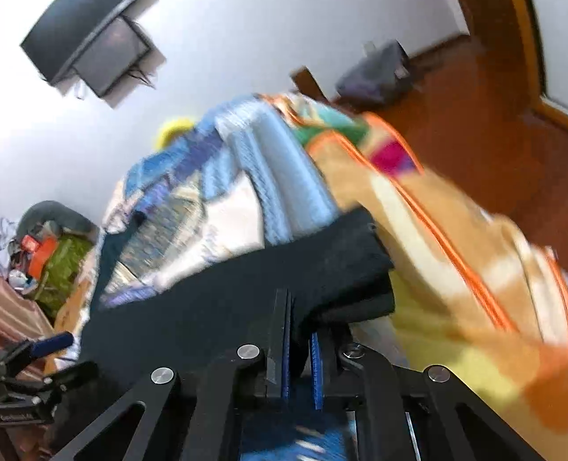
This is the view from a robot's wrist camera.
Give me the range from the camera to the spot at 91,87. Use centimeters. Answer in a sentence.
The spot at 91,87 appears at a camera distance of 107.3 centimeters.

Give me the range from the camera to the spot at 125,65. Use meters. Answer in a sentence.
The spot at 125,65 is at a depth of 1.073 meters.

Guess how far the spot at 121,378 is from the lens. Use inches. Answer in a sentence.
The distance between the lens and the spot at 121,378 is 8.3 inches.

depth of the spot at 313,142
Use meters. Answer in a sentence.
From where the picture was taken, the spot at 313,142 is about 0.361 meters away.

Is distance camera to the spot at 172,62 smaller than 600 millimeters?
nope

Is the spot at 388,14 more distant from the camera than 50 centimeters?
yep

